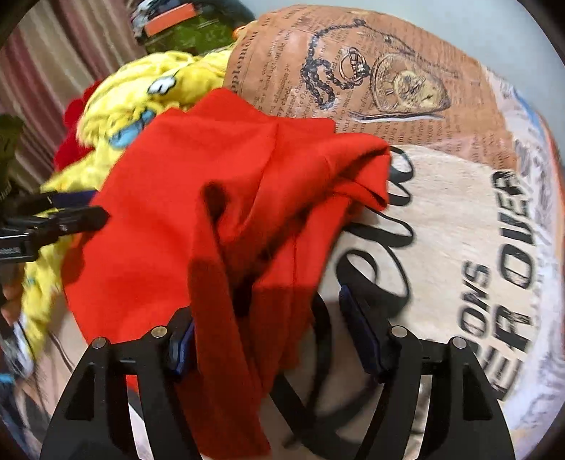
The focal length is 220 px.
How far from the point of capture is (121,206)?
0.438 ft

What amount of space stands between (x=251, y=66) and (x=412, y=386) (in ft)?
1.18

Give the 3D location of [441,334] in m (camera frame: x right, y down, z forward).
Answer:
(0.079, 0.051, 0.079)

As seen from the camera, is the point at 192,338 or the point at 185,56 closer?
the point at 192,338

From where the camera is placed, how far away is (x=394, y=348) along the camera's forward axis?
0.06m

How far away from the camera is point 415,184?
16.1 cm

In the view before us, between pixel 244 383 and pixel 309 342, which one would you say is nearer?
pixel 244 383

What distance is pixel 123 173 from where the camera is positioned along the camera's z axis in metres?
0.15

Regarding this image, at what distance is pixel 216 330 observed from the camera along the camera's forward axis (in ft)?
0.24

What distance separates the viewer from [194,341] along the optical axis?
74 millimetres

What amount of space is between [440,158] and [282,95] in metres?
0.21

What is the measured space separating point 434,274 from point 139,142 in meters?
0.25

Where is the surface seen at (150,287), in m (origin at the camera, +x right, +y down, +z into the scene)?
(-0.074, 0.032, 0.106)

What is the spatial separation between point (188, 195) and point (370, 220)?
0.12 m

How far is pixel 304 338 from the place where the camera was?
101 millimetres

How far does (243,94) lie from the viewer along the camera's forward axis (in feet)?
0.91

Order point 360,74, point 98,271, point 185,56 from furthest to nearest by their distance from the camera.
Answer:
1. point 185,56
2. point 360,74
3. point 98,271

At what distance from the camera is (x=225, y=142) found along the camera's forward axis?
167 millimetres

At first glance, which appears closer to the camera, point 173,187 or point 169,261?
point 169,261

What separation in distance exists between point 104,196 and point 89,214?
0.02m

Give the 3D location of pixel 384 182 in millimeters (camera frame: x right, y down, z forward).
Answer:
(69, -32, 136)

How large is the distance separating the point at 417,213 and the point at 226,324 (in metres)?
0.14

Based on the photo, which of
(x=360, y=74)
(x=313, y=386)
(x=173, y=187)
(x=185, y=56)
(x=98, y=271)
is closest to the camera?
(x=313, y=386)
